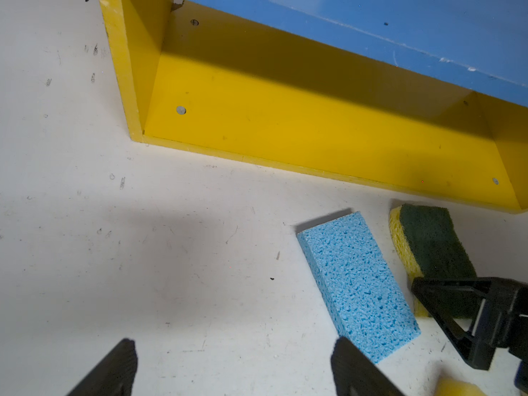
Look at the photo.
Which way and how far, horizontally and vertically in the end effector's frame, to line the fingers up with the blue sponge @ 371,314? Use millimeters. Shift 127 millimeters to the right and 91 millimeters down.
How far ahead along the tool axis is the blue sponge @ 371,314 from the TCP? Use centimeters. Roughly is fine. Something like 9 centimeters.
